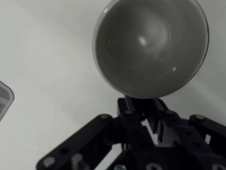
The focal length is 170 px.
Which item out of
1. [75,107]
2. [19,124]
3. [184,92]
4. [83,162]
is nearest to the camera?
[83,162]

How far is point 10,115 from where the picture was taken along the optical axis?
0.29m

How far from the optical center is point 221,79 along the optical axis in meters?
0.24

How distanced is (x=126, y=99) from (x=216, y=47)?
0.15 metres

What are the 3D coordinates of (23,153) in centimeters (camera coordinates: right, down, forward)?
(-16.9, 12.9, 32.1)

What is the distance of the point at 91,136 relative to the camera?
0.10 m

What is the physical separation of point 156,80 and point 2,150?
0.32 meters

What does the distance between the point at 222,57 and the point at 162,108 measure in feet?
0.49

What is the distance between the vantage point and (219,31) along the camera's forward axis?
22.2cm

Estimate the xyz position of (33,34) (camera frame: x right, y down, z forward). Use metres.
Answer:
(-0.113, -0.072, 0.243)

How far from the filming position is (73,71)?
25.6 cm

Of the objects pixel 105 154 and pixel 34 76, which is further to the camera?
pixel 34 76

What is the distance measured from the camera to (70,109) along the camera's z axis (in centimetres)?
27.9

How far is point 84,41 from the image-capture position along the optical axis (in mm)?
241

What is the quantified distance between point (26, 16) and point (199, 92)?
264 millimetres

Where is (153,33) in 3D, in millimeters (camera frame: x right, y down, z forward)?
(46, -59, 202)

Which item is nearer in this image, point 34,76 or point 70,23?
point 70,23

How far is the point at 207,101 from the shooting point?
25.3cm

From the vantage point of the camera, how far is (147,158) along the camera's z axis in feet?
0.26

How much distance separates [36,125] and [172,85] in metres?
0.24

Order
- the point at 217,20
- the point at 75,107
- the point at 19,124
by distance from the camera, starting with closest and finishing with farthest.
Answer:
the point at 217,20 < the point at 75,107 < the point at 19,124

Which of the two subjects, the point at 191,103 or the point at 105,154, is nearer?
the point at 105,154

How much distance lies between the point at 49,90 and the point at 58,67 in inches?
1.68
